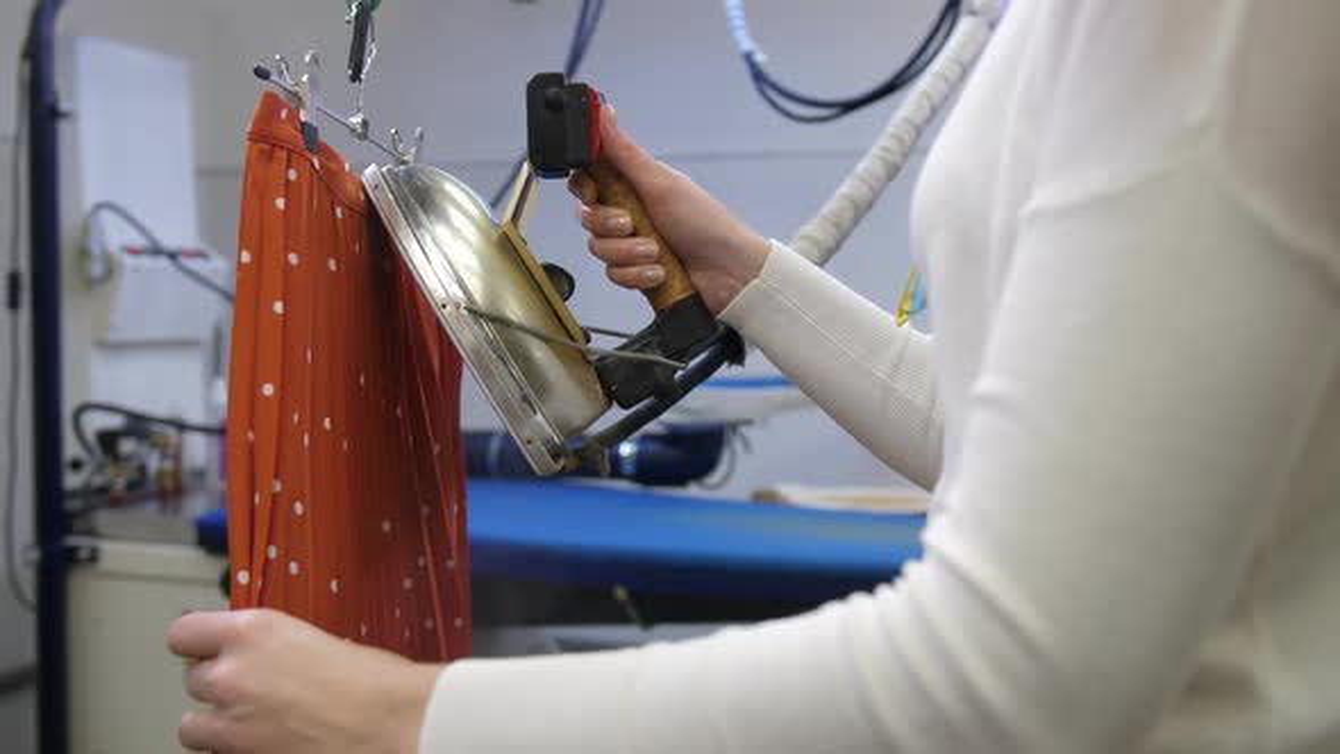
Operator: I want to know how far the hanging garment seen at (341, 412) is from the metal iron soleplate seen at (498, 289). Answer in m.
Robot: 0.131 metres
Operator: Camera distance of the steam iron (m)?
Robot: 0.935 metres
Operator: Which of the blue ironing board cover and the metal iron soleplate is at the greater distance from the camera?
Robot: the blue ironing board cover
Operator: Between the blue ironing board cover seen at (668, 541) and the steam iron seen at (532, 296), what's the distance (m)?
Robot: 0.790 metres
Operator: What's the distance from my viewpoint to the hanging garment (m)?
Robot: 0.918 metres
